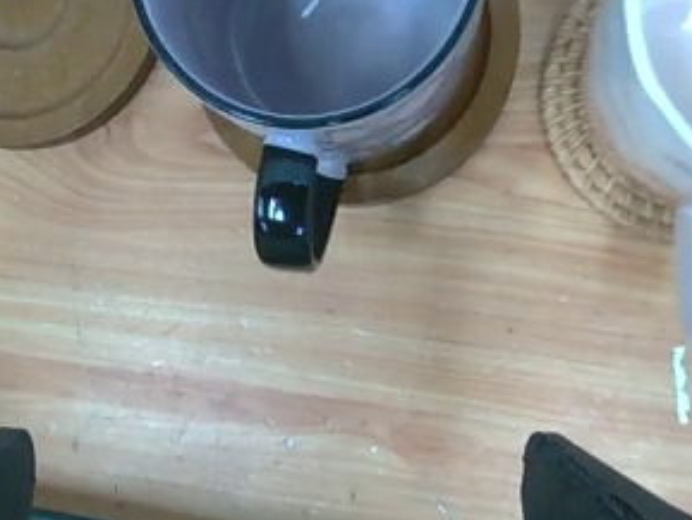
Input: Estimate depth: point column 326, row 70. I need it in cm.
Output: 31.6 centimetres
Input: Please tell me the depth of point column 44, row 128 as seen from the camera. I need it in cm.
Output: 32.5 centimetres
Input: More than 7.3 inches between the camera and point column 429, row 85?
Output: yes
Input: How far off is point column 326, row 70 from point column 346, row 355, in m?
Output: 0.096 metres
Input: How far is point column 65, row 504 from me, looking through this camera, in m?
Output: 0.331 metres
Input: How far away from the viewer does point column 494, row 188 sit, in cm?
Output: 31.9 centimetres
